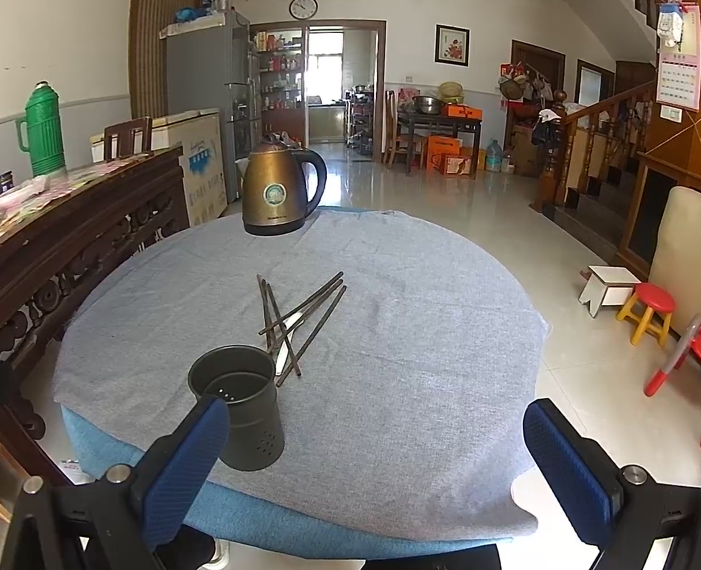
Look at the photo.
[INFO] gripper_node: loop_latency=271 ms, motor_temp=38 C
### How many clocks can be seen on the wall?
There is one clock on the wall.

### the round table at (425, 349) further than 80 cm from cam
no

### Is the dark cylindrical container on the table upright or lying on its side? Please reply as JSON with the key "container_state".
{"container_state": "upright"}

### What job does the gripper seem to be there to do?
Putting utensils into a holder

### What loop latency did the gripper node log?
271 ms

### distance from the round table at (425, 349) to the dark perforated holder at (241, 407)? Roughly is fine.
29 cm

